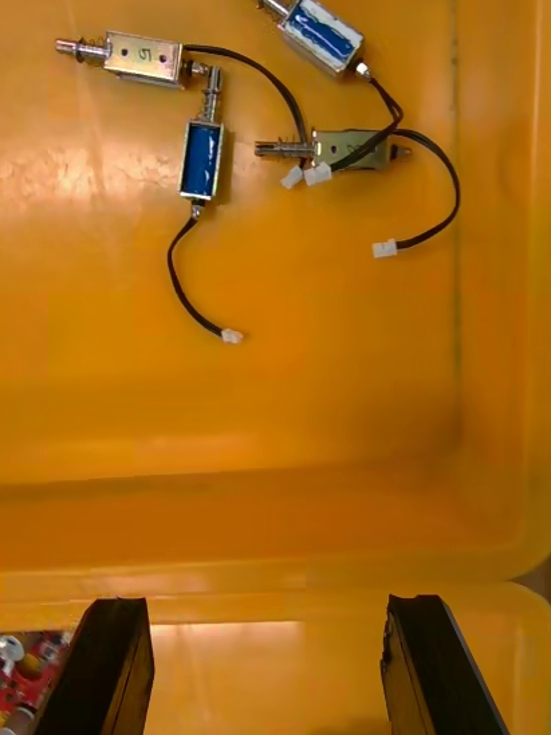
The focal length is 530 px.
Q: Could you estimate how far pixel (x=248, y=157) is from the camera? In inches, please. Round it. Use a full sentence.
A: The camera sees pixel (x=248, y=157) at a depth of 9 inches.
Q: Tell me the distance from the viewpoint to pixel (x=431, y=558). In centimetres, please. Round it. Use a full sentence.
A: Pixel (x=431, y=558) sits 20 centimetres from the camera.
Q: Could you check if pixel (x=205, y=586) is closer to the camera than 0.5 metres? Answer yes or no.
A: yes
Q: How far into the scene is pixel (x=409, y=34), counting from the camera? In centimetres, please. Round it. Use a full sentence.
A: Pixel (x=409, y=34) has a depth from the camera of 20 centimetres.
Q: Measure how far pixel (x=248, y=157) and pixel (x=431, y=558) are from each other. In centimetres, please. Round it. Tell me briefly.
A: Straight-line distance, pixel (x=248, y=157) to pixel (x=431, y=558): 18 centimetres.
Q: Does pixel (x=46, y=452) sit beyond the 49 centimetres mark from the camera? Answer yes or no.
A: no
